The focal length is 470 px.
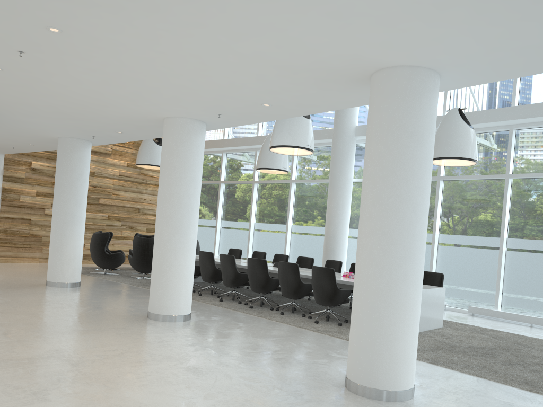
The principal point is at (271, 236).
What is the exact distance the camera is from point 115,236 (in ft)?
52.2

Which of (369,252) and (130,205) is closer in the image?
(369,252)

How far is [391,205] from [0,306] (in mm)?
6196

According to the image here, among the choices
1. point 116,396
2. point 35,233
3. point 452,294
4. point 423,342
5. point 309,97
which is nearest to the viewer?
point 116,396

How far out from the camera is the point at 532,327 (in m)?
9.53

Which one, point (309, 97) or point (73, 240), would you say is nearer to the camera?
point (309, 97)

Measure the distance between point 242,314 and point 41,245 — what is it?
8890 mm

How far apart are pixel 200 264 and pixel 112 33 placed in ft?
21.5

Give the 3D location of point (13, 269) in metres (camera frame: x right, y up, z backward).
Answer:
(-6.66, -0.86, -12.13)

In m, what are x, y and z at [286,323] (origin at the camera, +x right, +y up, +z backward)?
(0.24, -1.44, -7.72)

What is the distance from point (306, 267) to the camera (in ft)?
37.4

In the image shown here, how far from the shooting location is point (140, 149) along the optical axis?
43.5 ft

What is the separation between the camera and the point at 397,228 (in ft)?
14.2

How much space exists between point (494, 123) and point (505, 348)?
542cm

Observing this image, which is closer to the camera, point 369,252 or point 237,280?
point 369,252

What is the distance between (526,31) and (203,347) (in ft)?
14.9

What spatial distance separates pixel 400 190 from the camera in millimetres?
4332

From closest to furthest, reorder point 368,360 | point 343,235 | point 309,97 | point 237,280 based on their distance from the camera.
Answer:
point 368,360 < point 309,97 < point 237,280 < point 343,235

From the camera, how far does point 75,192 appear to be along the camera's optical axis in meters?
9.73

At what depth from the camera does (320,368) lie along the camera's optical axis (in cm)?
525

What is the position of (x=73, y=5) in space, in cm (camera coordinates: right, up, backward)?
(-154, 180, -366)

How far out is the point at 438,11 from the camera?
329 centimetres

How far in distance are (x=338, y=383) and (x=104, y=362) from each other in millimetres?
2395
